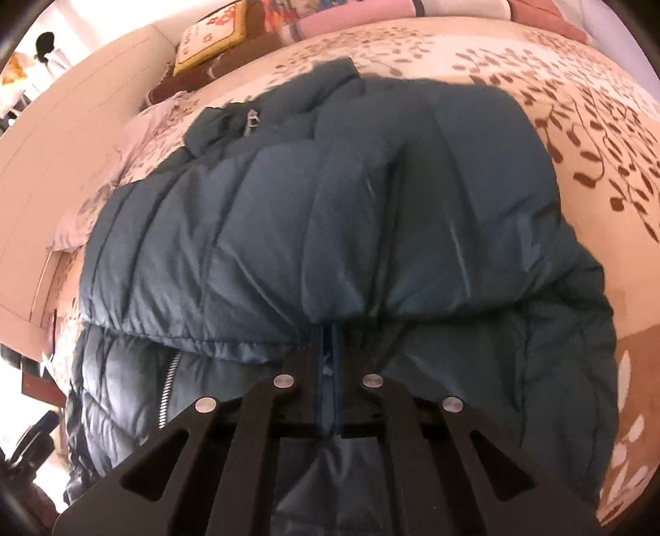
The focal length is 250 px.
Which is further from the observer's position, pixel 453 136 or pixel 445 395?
pixel 453 136

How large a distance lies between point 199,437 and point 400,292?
3.69 inches

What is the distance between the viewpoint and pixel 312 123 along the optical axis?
181 millimetres

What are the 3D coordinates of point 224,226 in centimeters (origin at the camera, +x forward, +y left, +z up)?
(14.1, 6.1, 2.6)

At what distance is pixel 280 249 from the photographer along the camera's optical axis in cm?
12.3

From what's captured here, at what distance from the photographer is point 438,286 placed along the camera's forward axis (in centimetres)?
10.3

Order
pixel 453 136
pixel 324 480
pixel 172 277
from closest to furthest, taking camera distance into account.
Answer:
pixel 324 480 < pixel 453 136 < pixel 172 277

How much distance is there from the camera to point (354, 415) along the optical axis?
6.6 centimetres

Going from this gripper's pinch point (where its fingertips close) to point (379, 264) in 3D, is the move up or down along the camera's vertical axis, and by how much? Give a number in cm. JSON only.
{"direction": "up", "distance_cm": 3.9}

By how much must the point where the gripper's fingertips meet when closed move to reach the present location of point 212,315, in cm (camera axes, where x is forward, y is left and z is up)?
(0.4, 6.6, 1.1)

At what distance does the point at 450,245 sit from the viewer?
0.346 feet

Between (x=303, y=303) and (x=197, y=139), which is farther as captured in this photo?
(x=197, y=139)

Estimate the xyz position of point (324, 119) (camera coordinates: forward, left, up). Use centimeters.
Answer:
(17.7, 0.3, 12.0)

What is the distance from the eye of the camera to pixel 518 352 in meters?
0.090

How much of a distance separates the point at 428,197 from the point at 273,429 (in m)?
0.117

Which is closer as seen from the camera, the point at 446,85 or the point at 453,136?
the point at 453,136

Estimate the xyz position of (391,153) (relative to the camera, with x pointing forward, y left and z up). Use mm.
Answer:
(121, -33, 62)

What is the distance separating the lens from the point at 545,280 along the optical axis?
0.285 feet

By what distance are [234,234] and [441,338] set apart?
0.120 metres

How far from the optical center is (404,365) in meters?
0.103

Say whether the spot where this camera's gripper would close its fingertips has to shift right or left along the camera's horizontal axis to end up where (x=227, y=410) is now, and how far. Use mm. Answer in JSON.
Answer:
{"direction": "left", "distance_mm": 33}

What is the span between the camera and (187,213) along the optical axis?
0.161m

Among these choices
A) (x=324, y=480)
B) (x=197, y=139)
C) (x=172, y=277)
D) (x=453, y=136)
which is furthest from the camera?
(x=197, y=139)

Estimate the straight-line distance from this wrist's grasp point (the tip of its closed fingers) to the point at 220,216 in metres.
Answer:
0.098

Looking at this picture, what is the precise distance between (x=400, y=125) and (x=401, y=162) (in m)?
0.040

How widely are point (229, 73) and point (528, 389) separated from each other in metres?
1.000

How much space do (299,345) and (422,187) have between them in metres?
0.101
